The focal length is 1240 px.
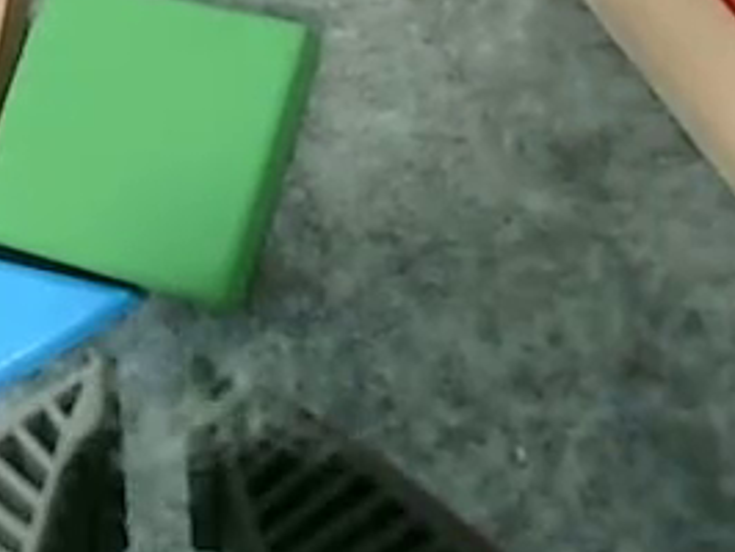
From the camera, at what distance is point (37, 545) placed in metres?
0.098

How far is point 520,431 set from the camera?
0.146m

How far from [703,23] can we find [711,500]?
0.054m

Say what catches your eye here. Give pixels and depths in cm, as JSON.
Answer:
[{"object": "green wooden square", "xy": [139, 139], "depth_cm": 14.7}]

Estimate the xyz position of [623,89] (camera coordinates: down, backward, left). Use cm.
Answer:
(-2.2, -15.0, -3.0)

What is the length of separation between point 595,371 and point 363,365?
1.04 inches

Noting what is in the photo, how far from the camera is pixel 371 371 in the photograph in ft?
0.487

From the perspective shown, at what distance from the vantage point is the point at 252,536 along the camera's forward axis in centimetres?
10.3

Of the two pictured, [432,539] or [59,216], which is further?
[59,216]

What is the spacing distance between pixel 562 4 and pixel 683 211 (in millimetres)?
29

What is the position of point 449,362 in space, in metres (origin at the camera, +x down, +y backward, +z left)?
(0.010, -0.148, -0.009)

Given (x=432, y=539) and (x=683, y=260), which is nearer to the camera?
(x=432, y=539)

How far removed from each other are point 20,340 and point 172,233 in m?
0.022

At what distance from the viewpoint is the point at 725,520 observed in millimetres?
142

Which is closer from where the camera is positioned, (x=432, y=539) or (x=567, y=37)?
(x=432, y=539)

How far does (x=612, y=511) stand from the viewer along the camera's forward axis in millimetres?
143

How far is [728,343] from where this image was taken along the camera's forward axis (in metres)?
0.144

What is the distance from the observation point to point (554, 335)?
5.78 inches
